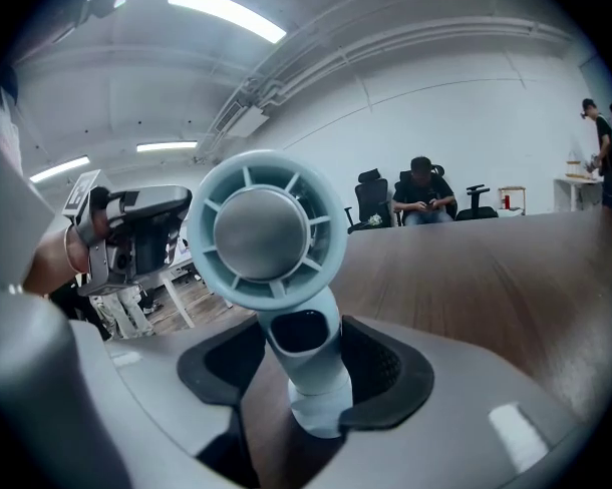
Please tell me the depth of the spot at pixel (212, 161) as seen from the camera.
Answer:
12.7 feet
Please tell me the depth of the spot at pixel (406, 238) as seen from the camera.
Answer:
1.3 feet
Please tell me the depth of the spot at pixel (359, 165) as seen from the camera.
Answer:
6.9 feet
Please tell me the depth of the spot at pixel (348, 121) as seen from the camera.
Answer:
6.3 feet
Please tell me the depth of the spot at pixel (366, 190) as seen from the camera.
Answer:
6.8 feet
Please tell me the depth of the spot at pixel (370, 113) as seen from the camera.
Answer:
5.6 feet
Say the depth of the spot at pixel (332, 144).
Answer:
7.3 feet
